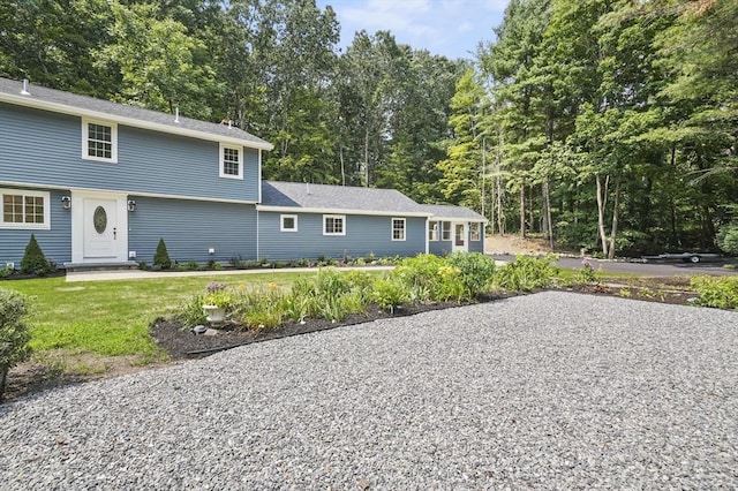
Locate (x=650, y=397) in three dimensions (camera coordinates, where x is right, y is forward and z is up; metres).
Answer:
(2.43, 3.12, -1.30)

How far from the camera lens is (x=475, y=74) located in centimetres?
2866

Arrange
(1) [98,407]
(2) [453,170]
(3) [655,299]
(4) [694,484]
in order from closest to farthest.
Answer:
1. (4) [694,484]
2. (1) [98,407]
3. (3) [655,299]
4. (2) [453,170]

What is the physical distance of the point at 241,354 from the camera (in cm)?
413

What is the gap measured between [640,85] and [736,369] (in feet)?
69.0

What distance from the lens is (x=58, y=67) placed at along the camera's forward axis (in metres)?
19.0

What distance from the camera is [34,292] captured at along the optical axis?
7.30m

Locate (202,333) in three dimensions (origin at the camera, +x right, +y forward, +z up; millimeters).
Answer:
(-2191, 4762, -1160)

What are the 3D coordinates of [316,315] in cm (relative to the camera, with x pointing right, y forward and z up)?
(-82, 563, -109)

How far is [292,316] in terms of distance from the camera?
5.45 m

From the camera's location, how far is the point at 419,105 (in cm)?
3391

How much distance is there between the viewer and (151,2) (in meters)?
22.0

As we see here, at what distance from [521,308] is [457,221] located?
13.9 meters

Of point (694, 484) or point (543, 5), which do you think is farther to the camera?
point (543, 5)

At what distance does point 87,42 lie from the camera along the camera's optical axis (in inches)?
758

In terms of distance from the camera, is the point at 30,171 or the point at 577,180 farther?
the point at 577,180

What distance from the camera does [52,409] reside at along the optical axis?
2768mm

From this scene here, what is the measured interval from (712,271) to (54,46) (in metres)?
32.1

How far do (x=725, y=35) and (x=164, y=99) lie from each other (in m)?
22.1

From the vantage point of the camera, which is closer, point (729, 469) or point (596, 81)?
point (729, 469)

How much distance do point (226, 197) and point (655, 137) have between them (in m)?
18.3

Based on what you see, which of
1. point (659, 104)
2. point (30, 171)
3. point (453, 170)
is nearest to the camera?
point (30, 171)

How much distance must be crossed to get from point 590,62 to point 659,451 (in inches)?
934
